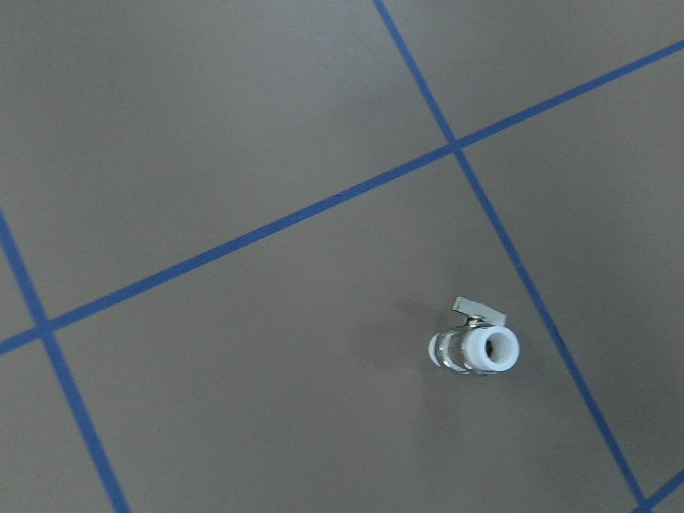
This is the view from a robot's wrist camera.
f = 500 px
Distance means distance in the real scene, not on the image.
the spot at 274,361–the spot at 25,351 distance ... 194 millimetres
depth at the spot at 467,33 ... 533 millimetres
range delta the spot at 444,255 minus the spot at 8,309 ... 90 millimetres
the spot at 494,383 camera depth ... 466 millimetres
